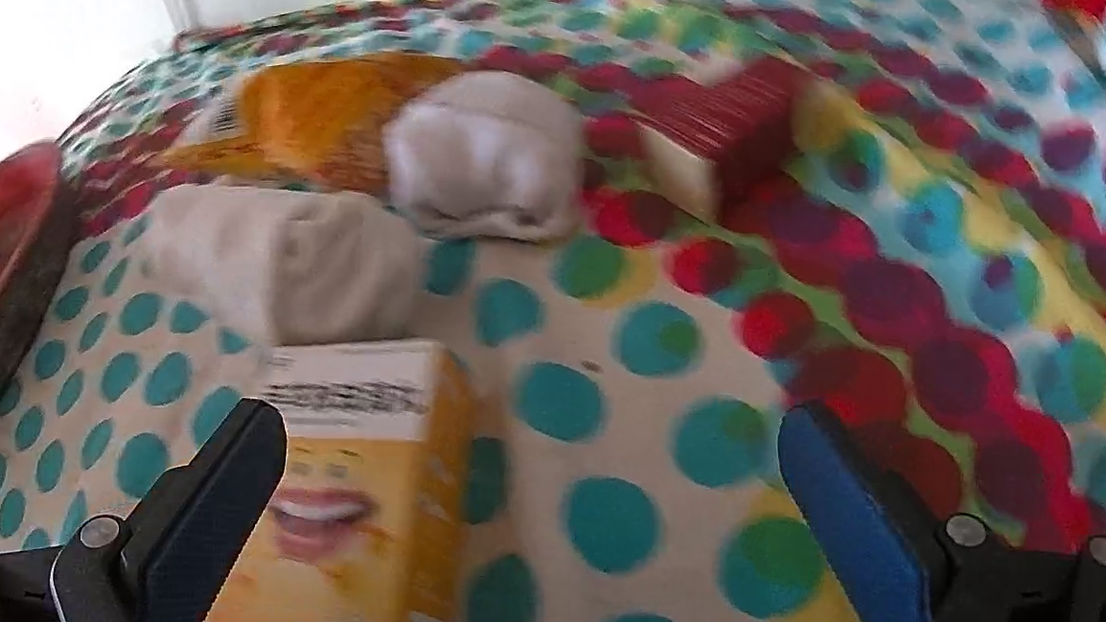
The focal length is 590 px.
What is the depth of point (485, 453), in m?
0.145
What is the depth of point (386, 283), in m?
0.157
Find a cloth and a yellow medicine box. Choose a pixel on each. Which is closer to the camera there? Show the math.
Cloth: at (483, 152), depth ≈ 17.8 cm
Yellow medicine box: at (339, 589), depth ≈ 9.8 cm
Comparison: 9.8 < 17.8
Closer: yellow medicine box
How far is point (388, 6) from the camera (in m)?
0.379
